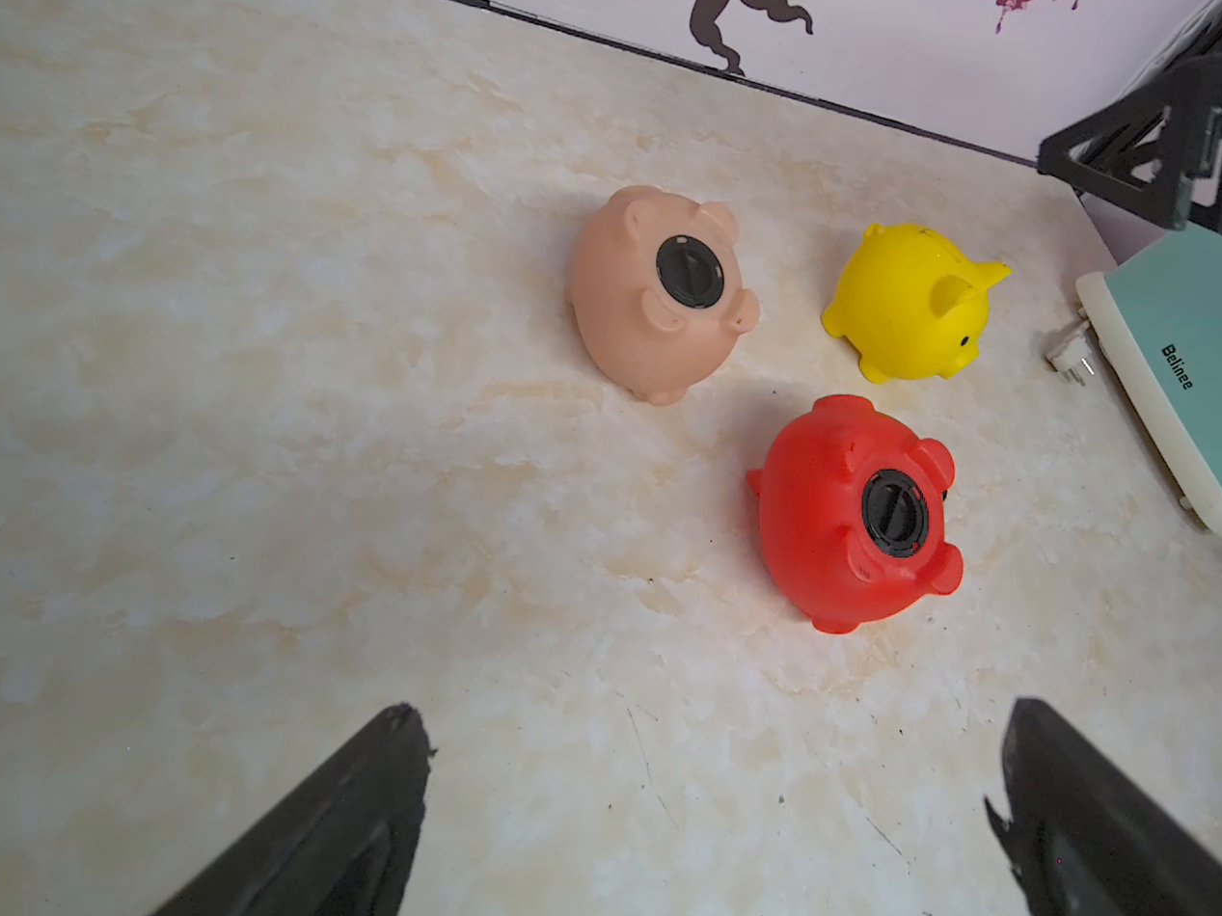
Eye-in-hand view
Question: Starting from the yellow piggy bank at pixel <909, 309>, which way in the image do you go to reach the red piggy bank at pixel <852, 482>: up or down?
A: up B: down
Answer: B: down

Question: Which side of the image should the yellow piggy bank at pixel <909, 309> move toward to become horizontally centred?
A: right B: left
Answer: B: left

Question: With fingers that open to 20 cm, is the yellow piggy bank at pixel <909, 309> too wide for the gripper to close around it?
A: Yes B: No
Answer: B: No

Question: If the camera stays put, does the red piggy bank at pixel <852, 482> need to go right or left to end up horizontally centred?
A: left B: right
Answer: A: left

